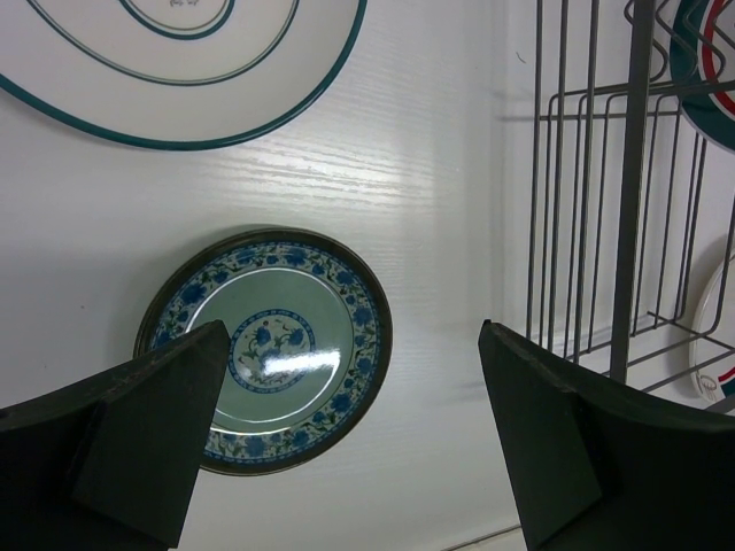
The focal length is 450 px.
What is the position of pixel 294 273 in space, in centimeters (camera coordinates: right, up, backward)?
(-4.6, 0.1, -26.6)

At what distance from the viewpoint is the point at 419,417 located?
0.338 meters

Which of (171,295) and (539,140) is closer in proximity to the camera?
(171,295)

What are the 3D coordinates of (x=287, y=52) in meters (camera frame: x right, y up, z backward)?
(-0.045, 0.120, -0.240)

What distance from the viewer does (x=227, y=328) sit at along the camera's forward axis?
25.6cm

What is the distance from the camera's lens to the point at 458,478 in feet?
1.217

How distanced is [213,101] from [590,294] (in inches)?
13.30

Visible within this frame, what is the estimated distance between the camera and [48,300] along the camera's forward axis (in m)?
0.217

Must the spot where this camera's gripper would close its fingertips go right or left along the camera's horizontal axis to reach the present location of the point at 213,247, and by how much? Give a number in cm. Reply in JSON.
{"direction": "left", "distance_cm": 7.5}

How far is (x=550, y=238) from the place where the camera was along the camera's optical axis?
36.1cm

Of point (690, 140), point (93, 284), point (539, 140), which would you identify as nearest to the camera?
point (93, 284)

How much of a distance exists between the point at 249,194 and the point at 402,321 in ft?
0.438

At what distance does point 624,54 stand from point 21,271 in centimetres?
42.7

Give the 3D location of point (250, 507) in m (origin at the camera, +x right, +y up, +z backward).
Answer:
(-0.078, -0.150, -0.290)

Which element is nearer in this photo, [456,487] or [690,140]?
[456,487]

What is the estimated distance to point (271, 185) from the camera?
254 mm

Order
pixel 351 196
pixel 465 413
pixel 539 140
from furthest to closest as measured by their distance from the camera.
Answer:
pixel 465 413 > pixel 539 140 > pixel 351 196

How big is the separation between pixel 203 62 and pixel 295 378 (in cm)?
18.5

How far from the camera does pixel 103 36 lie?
204 mm

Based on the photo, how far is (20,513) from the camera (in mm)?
63

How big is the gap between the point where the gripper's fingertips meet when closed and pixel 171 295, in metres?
0.127

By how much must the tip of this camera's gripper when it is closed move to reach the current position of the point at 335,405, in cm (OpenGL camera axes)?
(-1.7, -6.7, -14.6)

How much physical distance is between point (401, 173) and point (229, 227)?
11.3 cm

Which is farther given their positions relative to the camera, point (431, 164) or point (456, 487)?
point (456, 487)

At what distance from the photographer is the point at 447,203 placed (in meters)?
0.310

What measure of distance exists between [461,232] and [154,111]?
0.670 ft

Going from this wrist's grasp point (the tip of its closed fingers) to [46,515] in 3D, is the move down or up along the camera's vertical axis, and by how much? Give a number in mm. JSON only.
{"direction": "down", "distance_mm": 18}
